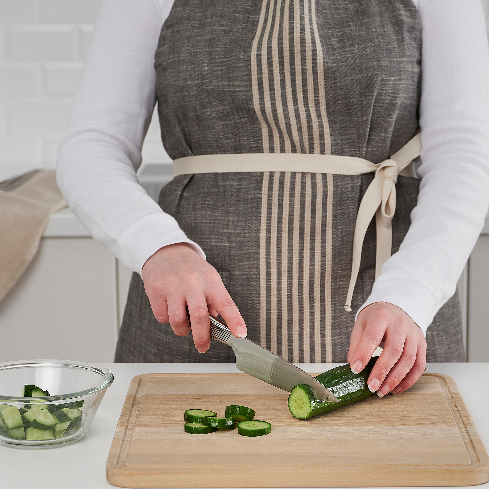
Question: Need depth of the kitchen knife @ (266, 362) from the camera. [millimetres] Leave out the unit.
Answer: 1244

